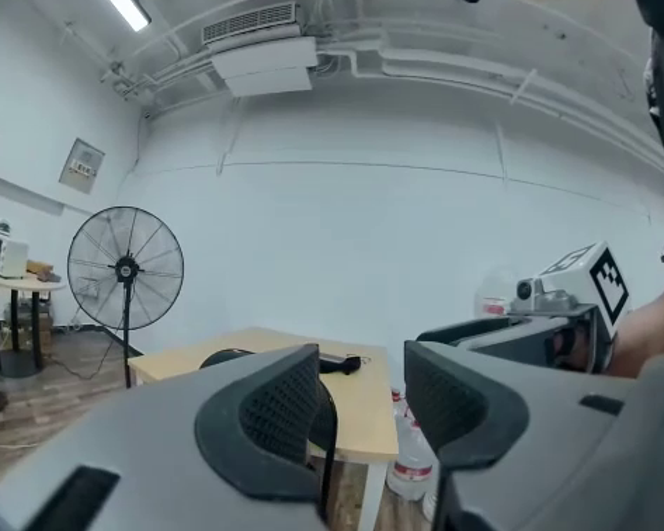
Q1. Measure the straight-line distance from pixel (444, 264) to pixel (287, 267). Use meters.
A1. The distance is about 1.24 metres.

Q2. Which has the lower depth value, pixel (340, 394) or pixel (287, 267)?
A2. Closer: pixel (340, 394)

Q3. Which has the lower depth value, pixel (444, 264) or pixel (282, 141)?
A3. The nearer one is pixel (444, 264).

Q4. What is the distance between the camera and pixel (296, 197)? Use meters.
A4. Somewhere near 1.77 metres.

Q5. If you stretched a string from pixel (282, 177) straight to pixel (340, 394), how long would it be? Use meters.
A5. Just about 1.72 metres.

